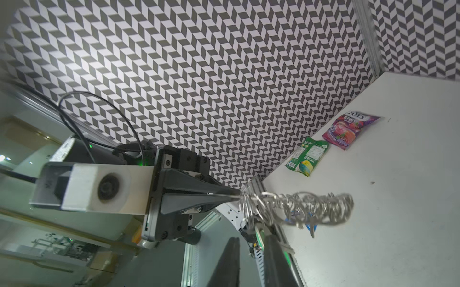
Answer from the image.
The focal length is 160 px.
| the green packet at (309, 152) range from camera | 26.1 in. |
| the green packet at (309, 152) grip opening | 4.1 in. |
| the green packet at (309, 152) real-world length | 6.0 in. |
